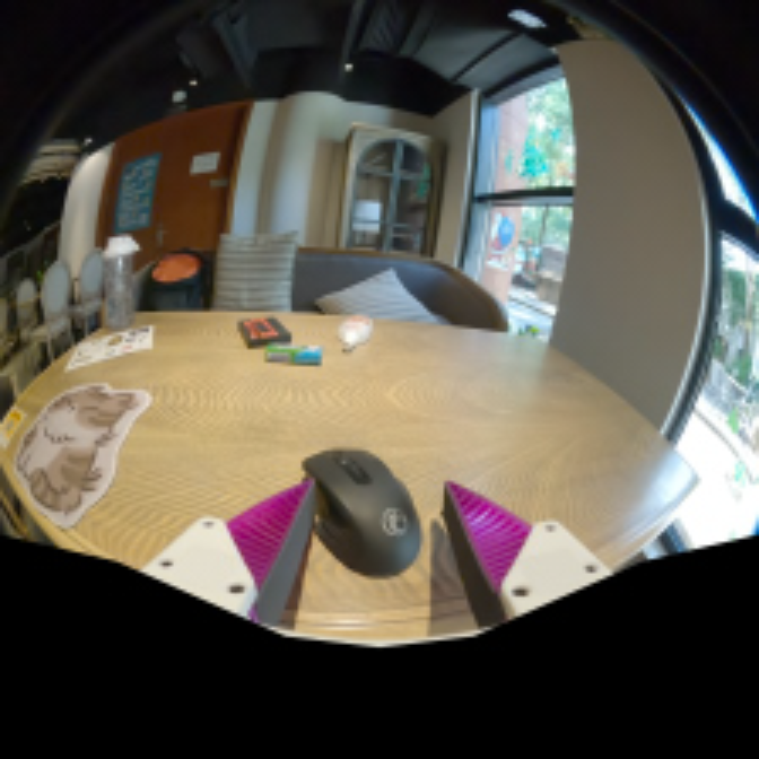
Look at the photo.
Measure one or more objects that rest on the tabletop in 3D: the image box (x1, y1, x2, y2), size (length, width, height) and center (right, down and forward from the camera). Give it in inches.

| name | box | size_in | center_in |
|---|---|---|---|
| black computer mouse | [302, 451, 420, 576] | [3.8, 2.3, 1.6] | [-0.6, 3.6, 7.5] |

